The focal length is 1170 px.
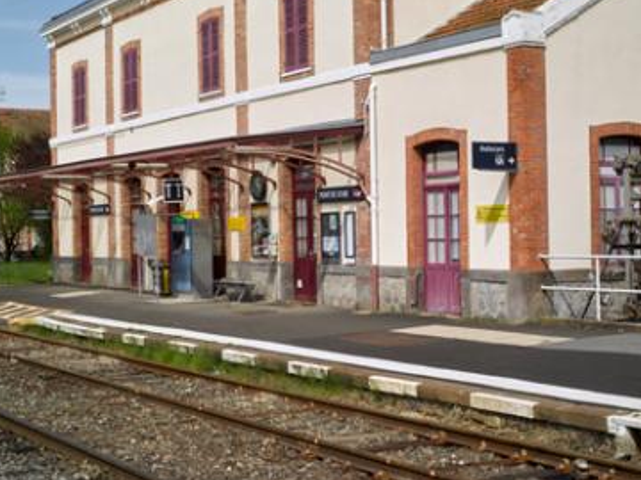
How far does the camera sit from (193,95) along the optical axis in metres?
27.9

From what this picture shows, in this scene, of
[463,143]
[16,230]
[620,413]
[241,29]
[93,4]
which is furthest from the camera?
[16,230]

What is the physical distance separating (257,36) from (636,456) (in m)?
17.2

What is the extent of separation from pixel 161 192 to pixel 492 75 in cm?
1245

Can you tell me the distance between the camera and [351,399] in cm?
1244

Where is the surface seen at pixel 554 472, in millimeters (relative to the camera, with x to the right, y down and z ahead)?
(1724, 1714, 8790)

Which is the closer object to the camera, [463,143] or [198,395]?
[198,395]

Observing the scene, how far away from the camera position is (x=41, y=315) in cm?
2301

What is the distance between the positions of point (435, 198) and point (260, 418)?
953 centimetres

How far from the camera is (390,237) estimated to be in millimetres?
20811

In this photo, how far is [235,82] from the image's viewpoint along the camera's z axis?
25.9 meters

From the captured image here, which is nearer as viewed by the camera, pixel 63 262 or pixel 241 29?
pixel 241 29

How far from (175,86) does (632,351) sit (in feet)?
55.9

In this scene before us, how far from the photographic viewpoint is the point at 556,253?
60.9 ft

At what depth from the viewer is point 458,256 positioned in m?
19.5

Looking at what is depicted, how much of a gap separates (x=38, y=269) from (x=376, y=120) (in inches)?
1142

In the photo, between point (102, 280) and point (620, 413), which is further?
point (102, 280)

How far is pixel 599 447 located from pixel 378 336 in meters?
7.27

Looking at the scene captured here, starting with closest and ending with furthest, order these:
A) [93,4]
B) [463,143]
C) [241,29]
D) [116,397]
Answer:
1. [116,397]
2. [463,143]
3. [241,29]
4. [93,4]

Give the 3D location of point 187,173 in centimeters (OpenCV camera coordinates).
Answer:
(-318, -160, 2775)

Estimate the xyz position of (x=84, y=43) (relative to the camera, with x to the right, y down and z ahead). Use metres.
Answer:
(-7.02, -5.85, 34.25)

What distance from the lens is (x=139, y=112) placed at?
1215 inches

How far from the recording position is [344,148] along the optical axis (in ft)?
72.1
